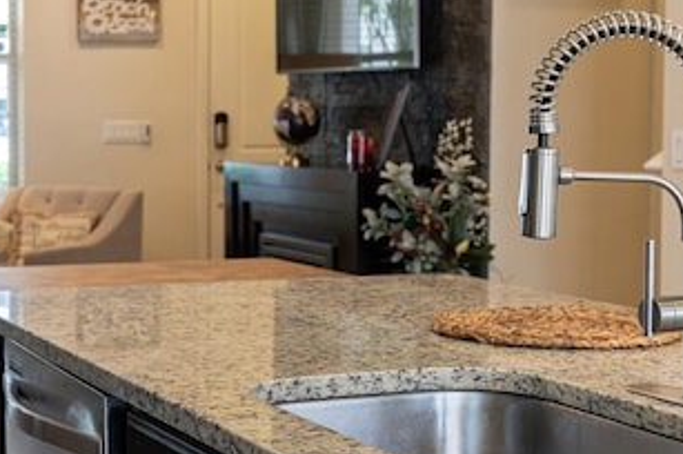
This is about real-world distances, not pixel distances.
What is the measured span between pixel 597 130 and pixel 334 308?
3334 mm

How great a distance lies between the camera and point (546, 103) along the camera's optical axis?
5.74 feet

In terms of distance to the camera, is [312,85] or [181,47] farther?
[181,47]

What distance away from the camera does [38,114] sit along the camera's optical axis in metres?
7.97

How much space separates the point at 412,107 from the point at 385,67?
19 centimetres

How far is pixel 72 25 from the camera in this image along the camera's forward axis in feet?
26.4

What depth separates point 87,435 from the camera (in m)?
2.08

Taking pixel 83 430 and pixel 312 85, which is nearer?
pixel 83 430

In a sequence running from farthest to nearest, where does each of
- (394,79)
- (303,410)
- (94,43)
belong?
1. (94,43)
2. (394,79)
3. (303,410)

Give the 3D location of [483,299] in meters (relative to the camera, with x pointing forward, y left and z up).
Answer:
(2.67, -0.25, -0.12)

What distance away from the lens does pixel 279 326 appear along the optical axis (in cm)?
232

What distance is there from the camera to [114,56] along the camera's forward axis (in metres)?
8.13

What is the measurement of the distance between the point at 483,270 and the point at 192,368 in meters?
3.55

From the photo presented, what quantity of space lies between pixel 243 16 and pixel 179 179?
95 centimetres

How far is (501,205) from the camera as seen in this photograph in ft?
18.2

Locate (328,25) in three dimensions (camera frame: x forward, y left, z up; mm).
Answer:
(6421, 56, 843)

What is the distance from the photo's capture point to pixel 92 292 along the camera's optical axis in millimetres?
2755

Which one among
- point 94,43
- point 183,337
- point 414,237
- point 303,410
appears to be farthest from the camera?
point 94,43

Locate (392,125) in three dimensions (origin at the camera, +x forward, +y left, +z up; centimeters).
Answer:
(594, -20, 39)

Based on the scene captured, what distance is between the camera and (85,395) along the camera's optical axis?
6.82 ft

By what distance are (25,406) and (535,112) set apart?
1.06m

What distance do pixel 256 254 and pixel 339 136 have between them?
24.6 inches

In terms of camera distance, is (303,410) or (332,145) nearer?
(303,410)
